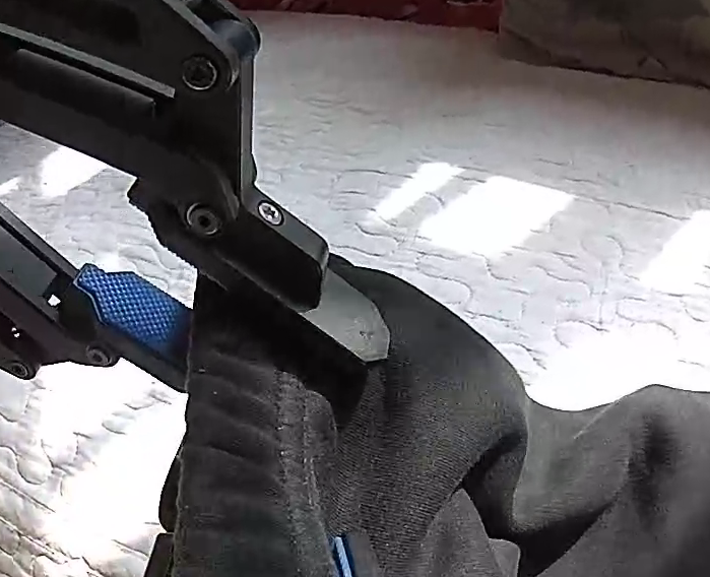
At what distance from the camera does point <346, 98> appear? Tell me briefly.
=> Measured from the camera, point <346, 98> is 41.6 cm away.
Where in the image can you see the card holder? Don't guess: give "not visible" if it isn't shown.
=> not visible
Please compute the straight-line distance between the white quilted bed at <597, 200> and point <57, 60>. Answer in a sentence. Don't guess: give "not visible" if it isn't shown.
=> The distance separating the white quilted bed at <597, 200> and point <57, 60> is roughly 27.9 cm.
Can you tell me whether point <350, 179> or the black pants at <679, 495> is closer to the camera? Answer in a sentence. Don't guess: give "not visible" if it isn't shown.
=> From the camera's viewpoint, the closer of point <350, 179> and the black pants at <679, 495> is the black pants at <679, 495>.
